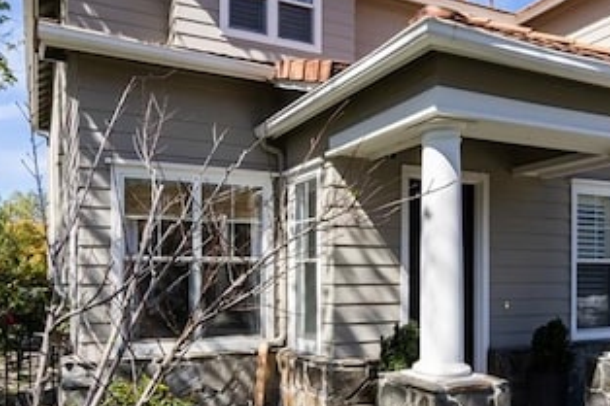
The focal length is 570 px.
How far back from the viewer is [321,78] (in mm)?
6424

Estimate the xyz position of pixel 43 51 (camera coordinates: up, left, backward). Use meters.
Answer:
(1.62, 2.86, -6.67)

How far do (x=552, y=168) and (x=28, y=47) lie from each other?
834 centimetres

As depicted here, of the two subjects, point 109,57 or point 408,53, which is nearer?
point 408,53

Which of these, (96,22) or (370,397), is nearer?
(370,397)

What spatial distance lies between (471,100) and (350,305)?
260cm

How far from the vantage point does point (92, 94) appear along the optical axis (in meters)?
6.68

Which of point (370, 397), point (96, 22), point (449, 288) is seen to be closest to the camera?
point (449, 288)

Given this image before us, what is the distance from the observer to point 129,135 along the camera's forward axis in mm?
6768

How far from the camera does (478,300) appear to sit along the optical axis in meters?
7.22

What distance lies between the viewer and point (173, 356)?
2129mm

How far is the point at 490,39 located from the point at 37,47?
516cm

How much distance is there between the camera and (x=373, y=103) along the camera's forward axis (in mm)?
5550

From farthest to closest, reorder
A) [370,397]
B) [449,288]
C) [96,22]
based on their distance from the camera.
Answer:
[96,22] > [370,397] > [449,288]

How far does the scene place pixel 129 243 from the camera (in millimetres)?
6816

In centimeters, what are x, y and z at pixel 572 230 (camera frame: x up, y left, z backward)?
(-41, -381, -799)

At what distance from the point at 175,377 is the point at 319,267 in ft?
6.95

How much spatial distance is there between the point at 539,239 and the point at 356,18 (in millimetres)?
4464

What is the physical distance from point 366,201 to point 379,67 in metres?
1.69

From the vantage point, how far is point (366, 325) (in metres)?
6.28

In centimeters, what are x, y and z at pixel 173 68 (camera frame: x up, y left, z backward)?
(151, 150, -693)

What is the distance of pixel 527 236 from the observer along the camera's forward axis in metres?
7.64

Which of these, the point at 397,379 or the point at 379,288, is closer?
the point at 397,379
